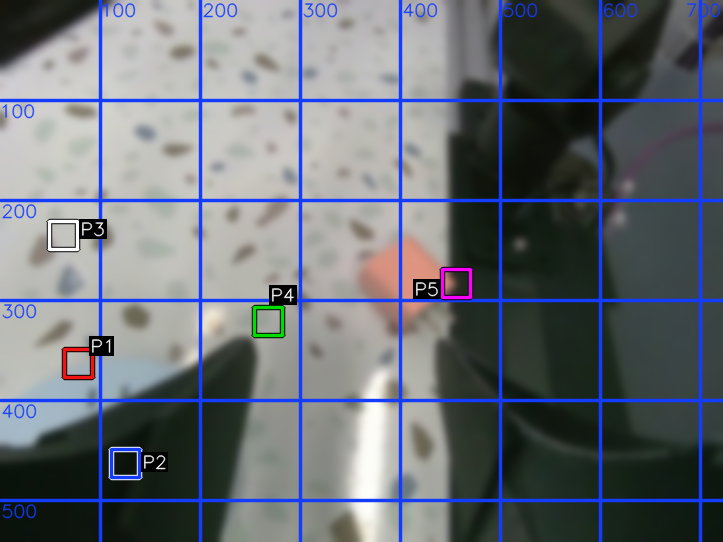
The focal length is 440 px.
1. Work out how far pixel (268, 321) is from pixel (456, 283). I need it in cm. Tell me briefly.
Best guess: 12.5 centimeters.
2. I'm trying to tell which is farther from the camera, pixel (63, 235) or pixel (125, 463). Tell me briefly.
Pixel (63, 235) is the farther one.
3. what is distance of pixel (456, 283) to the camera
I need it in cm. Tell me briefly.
Around 29.4 centimeters.
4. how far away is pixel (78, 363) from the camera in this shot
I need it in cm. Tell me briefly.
Somewhere near 21.9 centimeters.
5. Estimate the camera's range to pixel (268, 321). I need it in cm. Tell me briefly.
Roughly 25.3 centimeters from the viewpoint.
